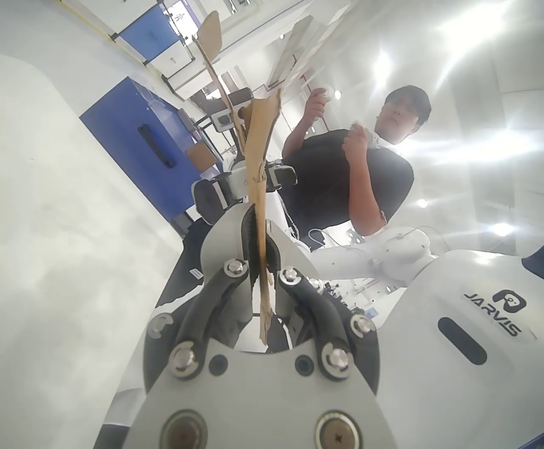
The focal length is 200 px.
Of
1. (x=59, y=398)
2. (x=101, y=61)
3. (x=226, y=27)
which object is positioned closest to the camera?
(x=59, y=398)

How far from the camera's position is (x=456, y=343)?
0.251m

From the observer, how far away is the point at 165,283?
46.6 cm

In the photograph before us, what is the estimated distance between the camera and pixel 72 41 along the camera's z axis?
201.5 centimetres

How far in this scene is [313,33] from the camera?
515.9cm

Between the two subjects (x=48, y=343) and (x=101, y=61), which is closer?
(x=48, y=343)

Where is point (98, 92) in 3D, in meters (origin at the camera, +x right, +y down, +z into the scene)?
(-1.775, -1.410, 2.042)

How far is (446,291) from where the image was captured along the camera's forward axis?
0.290 meters

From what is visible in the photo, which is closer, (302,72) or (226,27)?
(226,27)

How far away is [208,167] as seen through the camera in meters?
0.761

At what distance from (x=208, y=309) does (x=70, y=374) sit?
11.69 inches

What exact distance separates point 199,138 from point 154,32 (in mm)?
4557

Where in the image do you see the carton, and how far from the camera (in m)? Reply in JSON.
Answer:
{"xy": [259, 169], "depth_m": 0.112}

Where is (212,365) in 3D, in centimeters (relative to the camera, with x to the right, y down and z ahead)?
(-1.6, 4.3, 6.1)

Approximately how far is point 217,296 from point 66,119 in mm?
648

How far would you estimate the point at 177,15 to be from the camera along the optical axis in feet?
15.144

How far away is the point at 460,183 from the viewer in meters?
4.201

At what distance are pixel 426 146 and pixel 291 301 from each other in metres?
6.032
